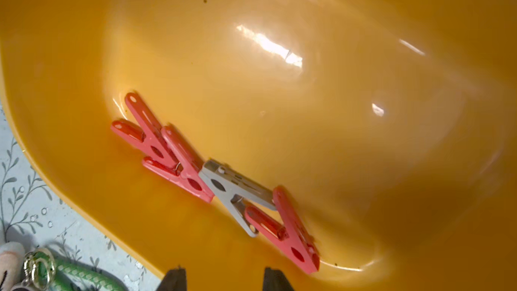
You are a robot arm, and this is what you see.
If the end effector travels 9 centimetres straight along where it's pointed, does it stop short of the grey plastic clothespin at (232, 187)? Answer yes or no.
No.
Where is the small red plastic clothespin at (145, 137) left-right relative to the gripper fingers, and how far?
5.7 centimetres to the left.
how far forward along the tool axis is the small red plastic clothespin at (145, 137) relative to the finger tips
9.9 centimetres.
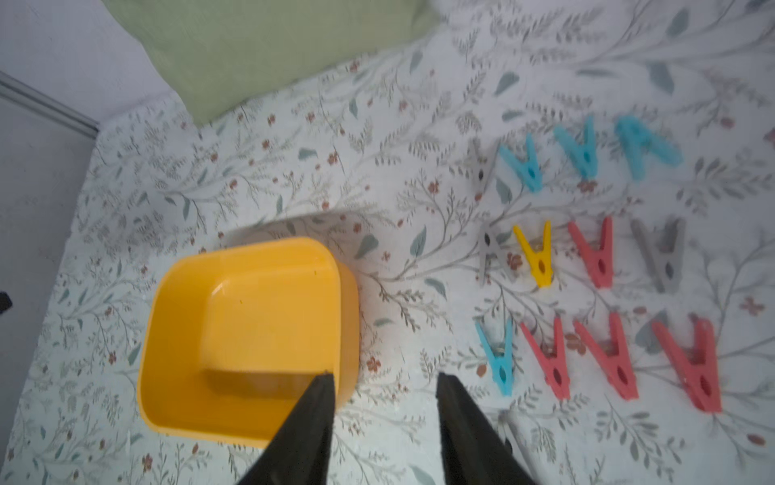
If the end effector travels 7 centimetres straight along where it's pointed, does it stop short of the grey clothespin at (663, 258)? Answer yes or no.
Yes.
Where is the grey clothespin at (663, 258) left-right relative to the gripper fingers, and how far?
21.0 centimetres to the right.
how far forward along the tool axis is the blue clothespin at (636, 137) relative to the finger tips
18.2 centimetres.
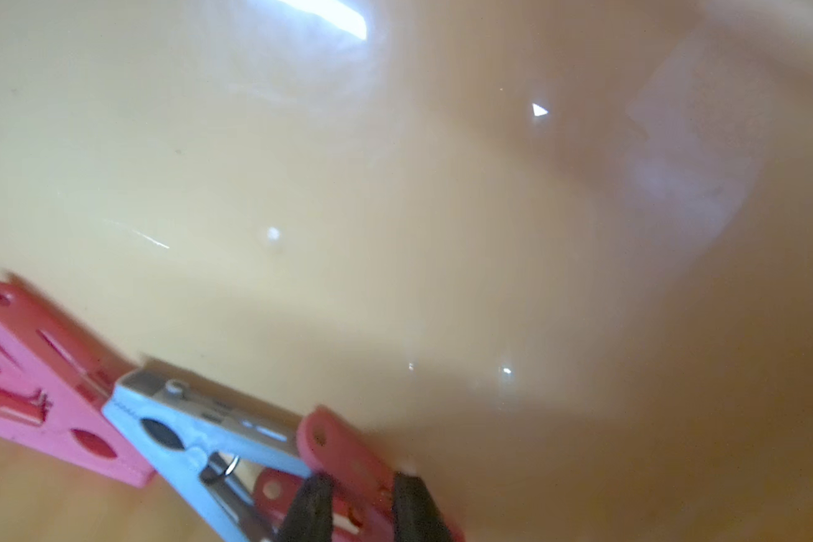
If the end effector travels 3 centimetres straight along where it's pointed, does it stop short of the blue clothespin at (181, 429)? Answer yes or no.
No.
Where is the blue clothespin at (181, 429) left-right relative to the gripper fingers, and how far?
4.4 centimetres to the left.
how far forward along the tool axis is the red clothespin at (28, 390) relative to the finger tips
2.3 centimetres.
